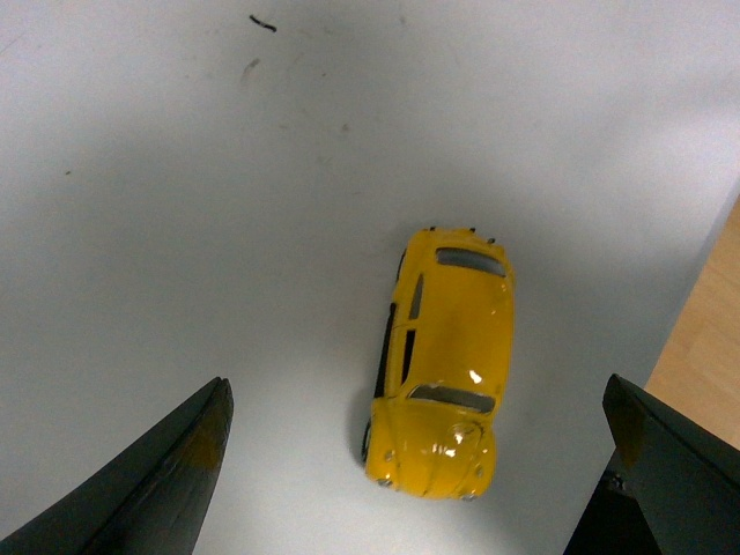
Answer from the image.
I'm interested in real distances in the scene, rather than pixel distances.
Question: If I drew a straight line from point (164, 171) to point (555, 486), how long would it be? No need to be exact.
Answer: 213 millimetres

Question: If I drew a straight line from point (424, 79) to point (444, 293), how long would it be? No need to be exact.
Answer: 117 millimetres

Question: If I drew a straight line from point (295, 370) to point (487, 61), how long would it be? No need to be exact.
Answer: 174 millimetres

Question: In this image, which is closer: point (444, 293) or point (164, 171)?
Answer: point (444, 293)

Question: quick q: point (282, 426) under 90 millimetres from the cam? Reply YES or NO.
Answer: NO

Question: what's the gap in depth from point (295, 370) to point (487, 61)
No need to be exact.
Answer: 40 millimetres

